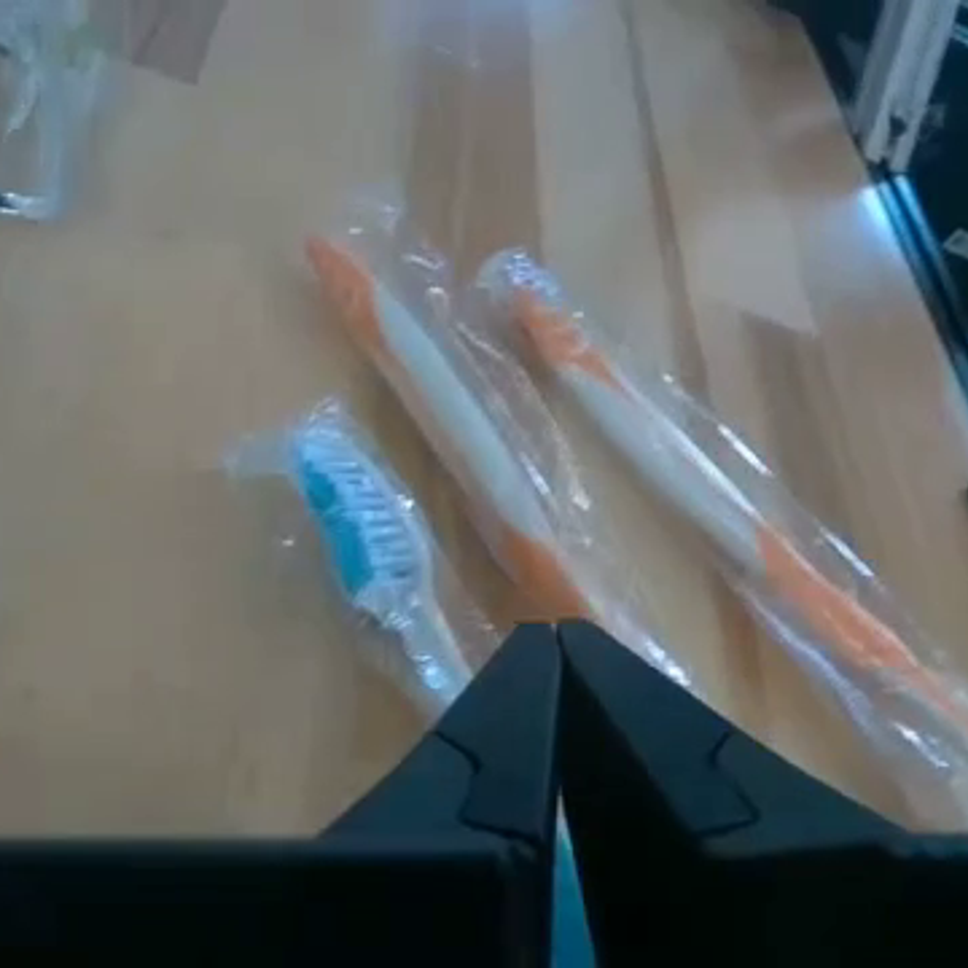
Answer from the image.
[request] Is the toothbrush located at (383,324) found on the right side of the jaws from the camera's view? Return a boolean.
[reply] false
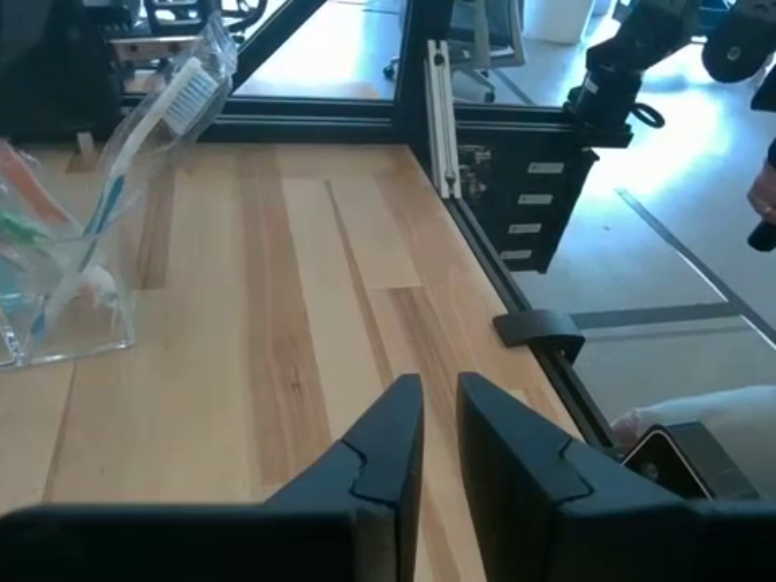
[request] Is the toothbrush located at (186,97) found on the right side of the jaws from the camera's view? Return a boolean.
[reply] false
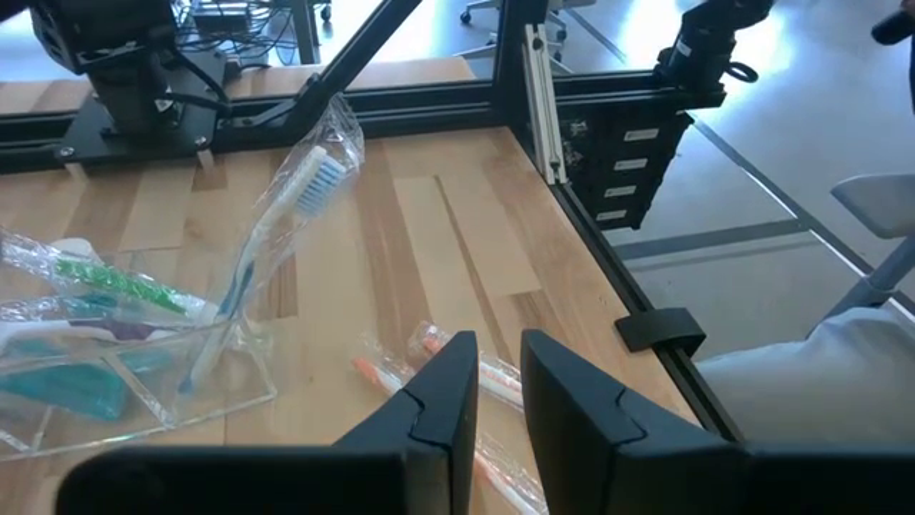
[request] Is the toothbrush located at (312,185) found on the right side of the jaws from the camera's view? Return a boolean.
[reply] false
